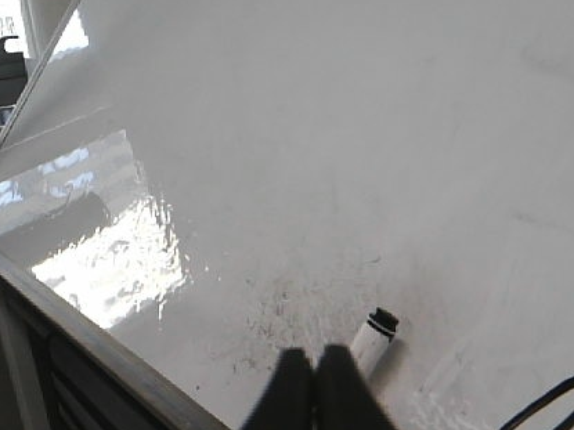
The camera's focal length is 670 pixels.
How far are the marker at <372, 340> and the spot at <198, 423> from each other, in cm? 13.5
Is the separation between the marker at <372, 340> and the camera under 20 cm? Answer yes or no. no
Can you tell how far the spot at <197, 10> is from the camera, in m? 0.651
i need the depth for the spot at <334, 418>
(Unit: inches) 3.4
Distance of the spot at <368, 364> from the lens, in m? 0.345
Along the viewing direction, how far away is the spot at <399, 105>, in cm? 40.6
